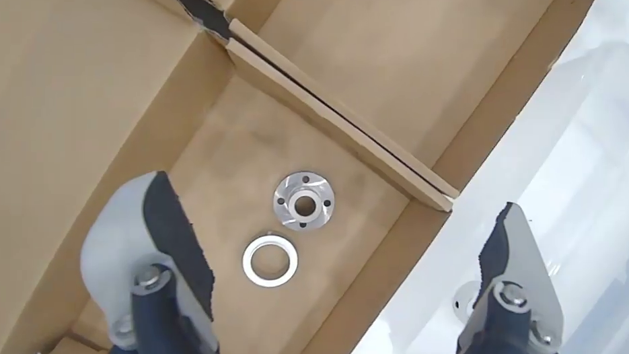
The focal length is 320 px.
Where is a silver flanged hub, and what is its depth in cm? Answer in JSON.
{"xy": [305, 199], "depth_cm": 28.8}
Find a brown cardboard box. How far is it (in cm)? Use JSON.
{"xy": [229, 12], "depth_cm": 20.9}
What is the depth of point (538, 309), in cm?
8.3
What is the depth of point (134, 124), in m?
0.212
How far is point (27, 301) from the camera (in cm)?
22.1
